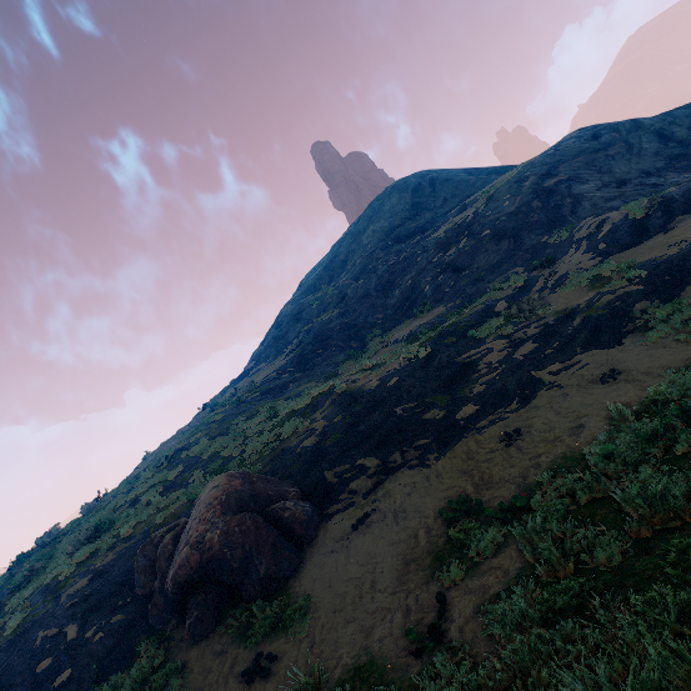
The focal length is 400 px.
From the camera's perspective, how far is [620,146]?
24311mm

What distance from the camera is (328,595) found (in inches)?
305

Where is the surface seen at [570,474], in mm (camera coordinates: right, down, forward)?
(3561, 2038, 6261)

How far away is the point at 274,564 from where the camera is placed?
9.16 metres

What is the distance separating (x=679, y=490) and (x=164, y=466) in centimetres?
2101

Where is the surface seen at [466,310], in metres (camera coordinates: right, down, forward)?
(5.57, -1.60, 18.29)

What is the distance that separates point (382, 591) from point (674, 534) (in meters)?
4.57

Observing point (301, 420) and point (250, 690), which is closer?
point (250, 690)

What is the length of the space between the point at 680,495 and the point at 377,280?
2691cm

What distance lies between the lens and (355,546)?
28.7 feet

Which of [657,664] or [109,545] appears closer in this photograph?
[657,664]

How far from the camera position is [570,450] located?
7.46m

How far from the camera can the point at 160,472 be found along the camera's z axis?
19.3 metres

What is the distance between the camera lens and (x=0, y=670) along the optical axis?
11.3m

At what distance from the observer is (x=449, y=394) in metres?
12.6

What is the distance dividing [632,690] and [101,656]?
12410 mm

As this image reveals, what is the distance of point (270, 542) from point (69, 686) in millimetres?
6063

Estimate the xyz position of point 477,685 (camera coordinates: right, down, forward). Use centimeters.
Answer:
(124, 319, 371)

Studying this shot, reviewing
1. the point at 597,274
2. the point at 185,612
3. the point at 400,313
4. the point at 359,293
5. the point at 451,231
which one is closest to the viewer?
the point at 185,612

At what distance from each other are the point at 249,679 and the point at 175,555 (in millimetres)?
4479

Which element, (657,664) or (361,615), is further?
(361,615)

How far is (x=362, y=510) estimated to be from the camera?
32.5 feet

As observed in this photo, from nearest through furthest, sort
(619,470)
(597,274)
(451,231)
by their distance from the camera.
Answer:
(619,470)
(597,274)
(451,231)
